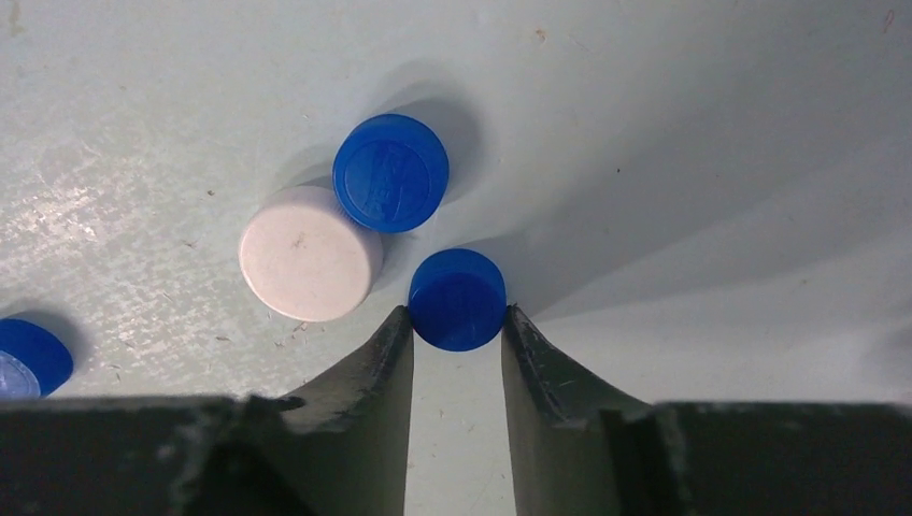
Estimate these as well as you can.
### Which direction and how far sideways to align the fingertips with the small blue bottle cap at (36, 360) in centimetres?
The left/right gap between the gripper fingers and the small blue bottle cap at (36, 360) measures 14.2cm left.

